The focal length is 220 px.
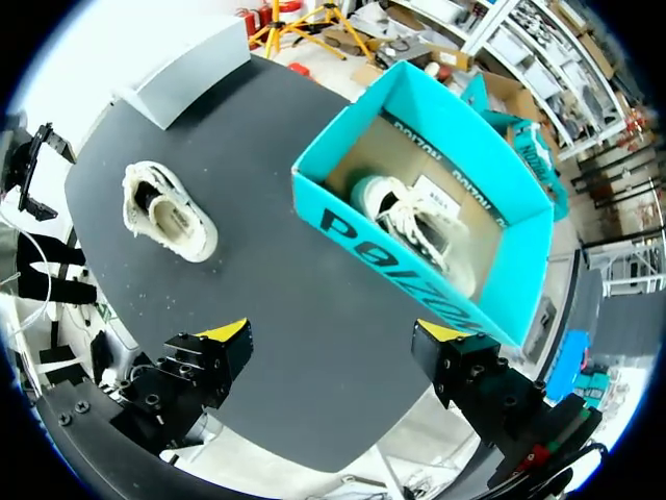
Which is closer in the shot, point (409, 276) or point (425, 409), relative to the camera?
point (409, 276)

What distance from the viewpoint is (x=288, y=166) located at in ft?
1.189

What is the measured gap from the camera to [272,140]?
1.198 ft

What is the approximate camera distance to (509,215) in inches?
14.24

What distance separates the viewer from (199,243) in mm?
291

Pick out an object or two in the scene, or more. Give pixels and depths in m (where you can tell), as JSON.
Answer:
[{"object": "grey box", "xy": [191, 67]}, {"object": "shoebox", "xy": [385, 245], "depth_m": 0.224}, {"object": "table", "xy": [165, 215], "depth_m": 0.290}]

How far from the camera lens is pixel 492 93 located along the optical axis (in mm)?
852

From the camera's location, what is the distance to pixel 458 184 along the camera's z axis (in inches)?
15.71

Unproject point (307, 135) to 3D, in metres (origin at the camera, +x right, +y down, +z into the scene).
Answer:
(-0.050, -0.211, 0.375)

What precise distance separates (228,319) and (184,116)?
452 mm

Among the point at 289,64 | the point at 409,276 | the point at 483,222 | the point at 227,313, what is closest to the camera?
the point at 409,276

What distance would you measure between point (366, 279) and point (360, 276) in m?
0.012

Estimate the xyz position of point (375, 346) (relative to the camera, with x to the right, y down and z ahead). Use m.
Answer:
(0.069, 0.167, 0.344)

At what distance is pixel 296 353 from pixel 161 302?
263 mm

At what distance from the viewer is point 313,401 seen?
31.8 centimetres

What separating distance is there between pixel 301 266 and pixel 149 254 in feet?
0.982

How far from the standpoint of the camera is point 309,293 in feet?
1.118

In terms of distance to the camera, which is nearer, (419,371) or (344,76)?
(419,371)
